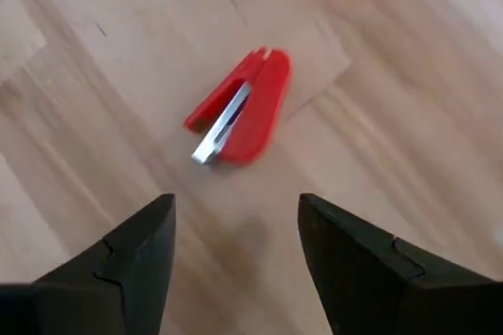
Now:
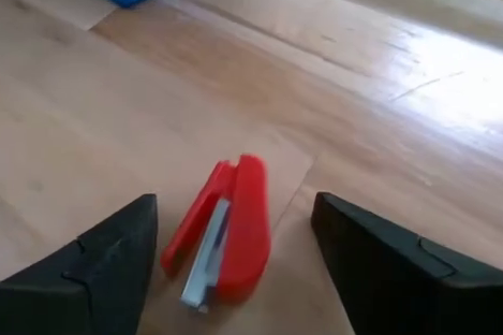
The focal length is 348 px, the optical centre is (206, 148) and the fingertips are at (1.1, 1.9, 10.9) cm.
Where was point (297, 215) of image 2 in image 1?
[315, 113]
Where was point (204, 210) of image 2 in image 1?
[228, 91]
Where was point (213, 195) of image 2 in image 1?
[239, 80]
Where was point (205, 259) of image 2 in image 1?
[217, 131]
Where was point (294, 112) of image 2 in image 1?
[354, 2]
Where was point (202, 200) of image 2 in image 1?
[228, 82]
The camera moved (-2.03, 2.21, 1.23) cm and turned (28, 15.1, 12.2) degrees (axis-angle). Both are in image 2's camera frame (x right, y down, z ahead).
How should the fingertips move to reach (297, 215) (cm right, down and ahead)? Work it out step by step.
Match in image 1: (315, 113)
Lens distortion: small
Corrected for the turn = (315, 113) rotated by (-28, -15.1, -12.2) degrees = (231, 274)
Disparity in x = 231 - 297 = -66 px
Pixels from centre = 231 - 206 = 25 px
Depth = (focal length · move right - pixels from centre · move ahead) / disparity = (348 · (-2.03) - 25 · 1.23) / (-66) = (-706.44 - 30.75) / (-66) = -737.19 / (-66) = 11.2 cm
Right of the camera = (x - centre x) · depth / focal length = (297 - 206) · 11.2 / 348 = 2.9 cm
Down from the camera = (y - centre y) · depth / focal length = (215 - 148) · 11.2 / 348 = 2.2 cm
Offset = (right, down, depth) - fingertips = (2.9, 2.2, 11.2) - (1.1, 1.9, 10.9) = (1.8, 0.3, 0.3) cm
Between the fingers? yes
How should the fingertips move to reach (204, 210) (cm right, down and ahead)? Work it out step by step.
Match in image 1: (228, 91)
Lens distortion: small
Corrected for the turn = (228, 91) rotated by (-28, -15.1, -12.2) degrees = (139, 273)
Disparity in x = 139 - 204 = -65 px
Pixels from centre = 139 - 206 = -67 px
Depth = (focal length · move right - pixels from centre · move ahead) / disparity = (348 · (-2.03) - (-67) · 1.23) / (-65) = (-706.44 - (-82.41)) / (-65) = -624.03 / (-65) = 9.6 cm
Right of the camera = (x - centre x) · depth / focal length = (204 - 206) · 9.6 / 348 = -0.1 cm
Down from the camera = (y - centre y) · depth / focal length = (210 - 148) · 9.6 / 348 = 1.7 cm
Offset = (right, down, depth) - fingertips = (-0.1, 1.7, 9.6) - (1.1, 1.9, 10.9) = (-1.2, -0.2, -1.3) cm
Between the fingers? yes
